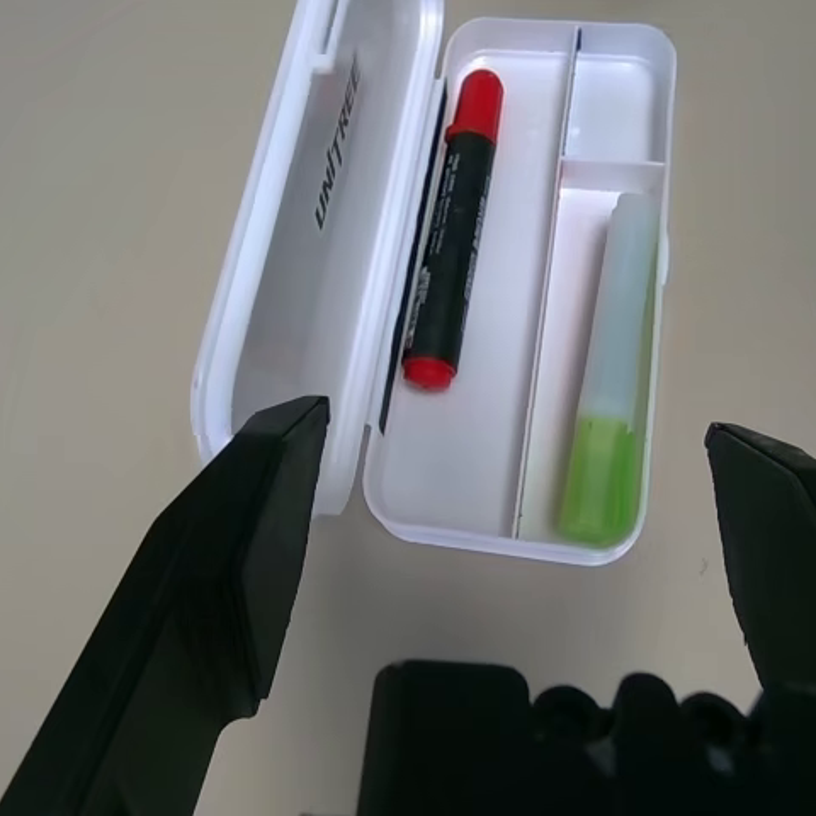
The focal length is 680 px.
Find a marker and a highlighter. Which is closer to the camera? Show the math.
Marker: pixel (451, 220), depth ≈ 23.2 cm
Highlighter: pixel (611, 373), depth ≈ 20.3 cm
Compare the depths: 20.3 < 23.2
Closer to the camera: highlighter
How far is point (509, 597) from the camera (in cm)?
20.6
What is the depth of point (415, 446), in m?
0.22
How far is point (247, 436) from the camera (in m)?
0.10
